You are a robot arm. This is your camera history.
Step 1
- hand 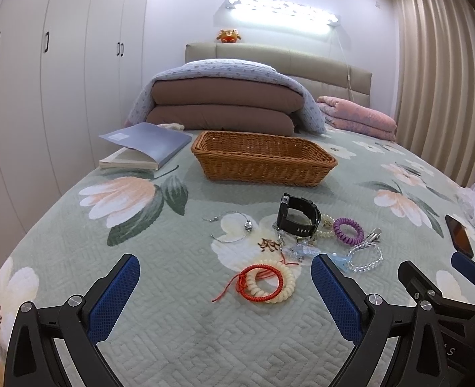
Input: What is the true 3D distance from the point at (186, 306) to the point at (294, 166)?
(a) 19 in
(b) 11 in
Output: b
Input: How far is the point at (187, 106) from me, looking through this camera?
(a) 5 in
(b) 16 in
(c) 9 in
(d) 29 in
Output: d
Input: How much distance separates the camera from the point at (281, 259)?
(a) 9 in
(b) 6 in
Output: a
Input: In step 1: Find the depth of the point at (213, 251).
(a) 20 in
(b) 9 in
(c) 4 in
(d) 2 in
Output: b
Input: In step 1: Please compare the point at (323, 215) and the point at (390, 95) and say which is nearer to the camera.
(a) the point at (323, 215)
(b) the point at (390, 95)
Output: a
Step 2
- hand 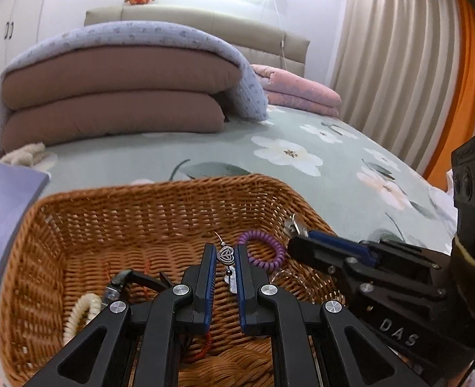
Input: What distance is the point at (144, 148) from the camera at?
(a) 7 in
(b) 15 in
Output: b
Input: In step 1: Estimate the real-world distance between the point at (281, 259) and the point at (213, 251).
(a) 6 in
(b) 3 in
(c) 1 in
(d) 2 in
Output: b
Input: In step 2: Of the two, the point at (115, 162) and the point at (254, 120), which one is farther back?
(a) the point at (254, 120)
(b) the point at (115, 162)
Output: a
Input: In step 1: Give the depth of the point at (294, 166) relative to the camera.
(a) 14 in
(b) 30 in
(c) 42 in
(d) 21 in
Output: a
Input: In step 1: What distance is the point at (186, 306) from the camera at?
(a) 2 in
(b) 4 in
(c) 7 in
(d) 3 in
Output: c
